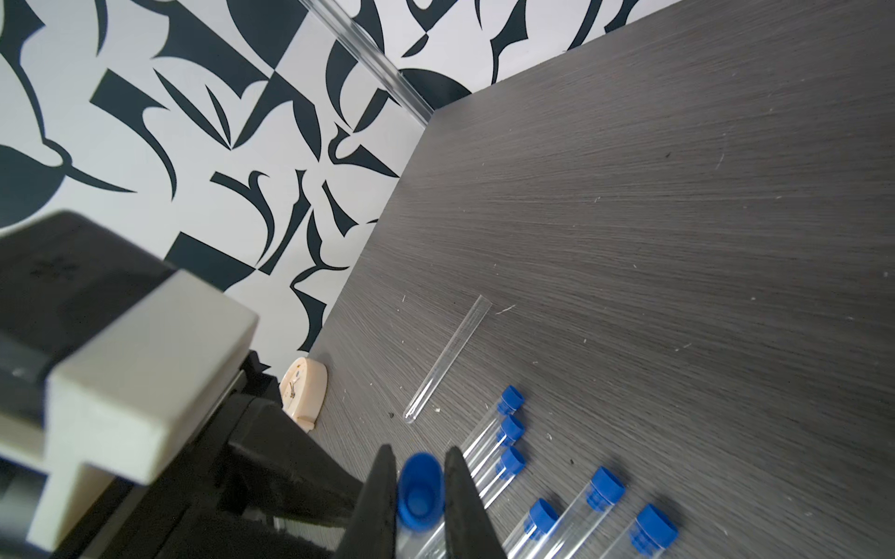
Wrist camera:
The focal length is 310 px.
Operator: how much do i slide the jaws over and up or down so they're lined up on the test tube at [650, 532]
In millimeters, please. No need to be exact. Number only. Positive means right and down.
Robot: [112, 92]
Operator: How far sideways must you move the gripper to be aligned with the blue stopper at [421, 482]? In millimeters, please. No need to be exact. Number only. Positive means right.
Robot: -3
Operator: Moving forward 70 millimeters along where it's aimed, does the hand stay short of the test tube at [650, 532]? (yes/no)
Robot: no
